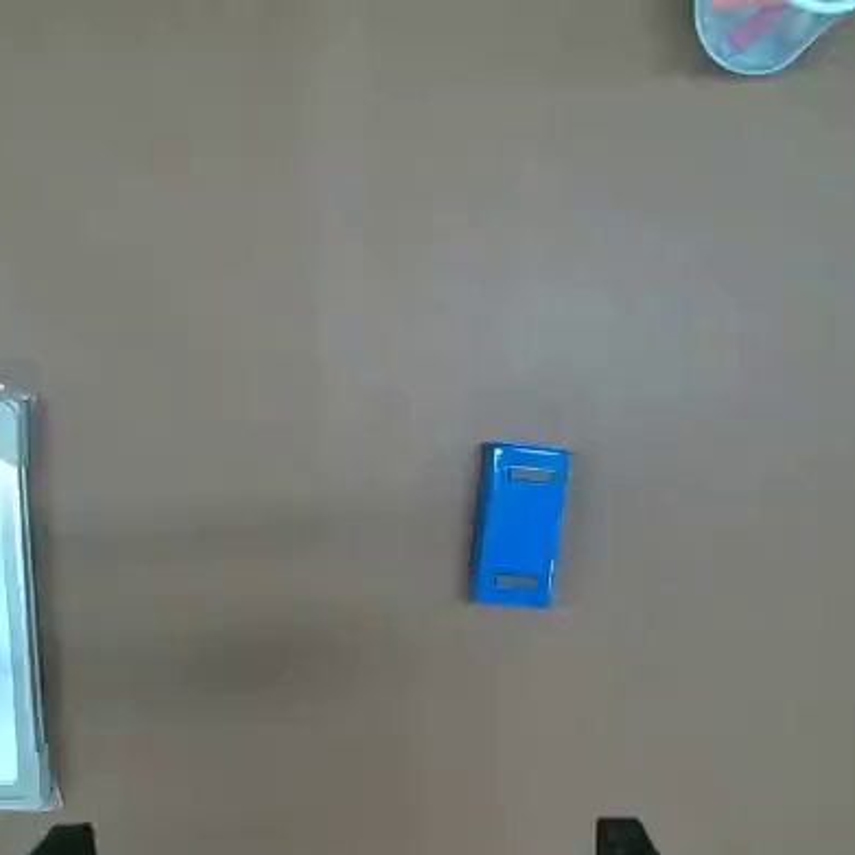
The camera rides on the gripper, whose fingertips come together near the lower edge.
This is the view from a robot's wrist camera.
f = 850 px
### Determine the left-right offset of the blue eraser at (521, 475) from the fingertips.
Right: 0.086 meters.

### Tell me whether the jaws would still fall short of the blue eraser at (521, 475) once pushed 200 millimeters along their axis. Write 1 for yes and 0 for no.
1

